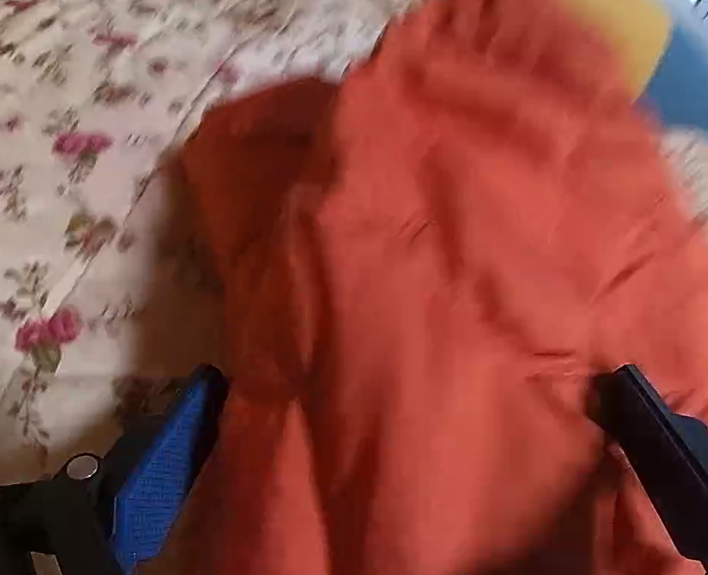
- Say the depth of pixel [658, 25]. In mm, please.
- 847 millimetres
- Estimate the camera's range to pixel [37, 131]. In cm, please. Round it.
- 19 centimetres
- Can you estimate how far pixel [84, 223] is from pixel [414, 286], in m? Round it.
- 0.15 metres
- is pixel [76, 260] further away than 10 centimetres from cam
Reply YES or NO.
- YES
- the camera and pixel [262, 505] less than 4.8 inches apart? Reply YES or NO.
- YES
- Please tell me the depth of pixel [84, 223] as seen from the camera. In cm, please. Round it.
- 17 centimetres
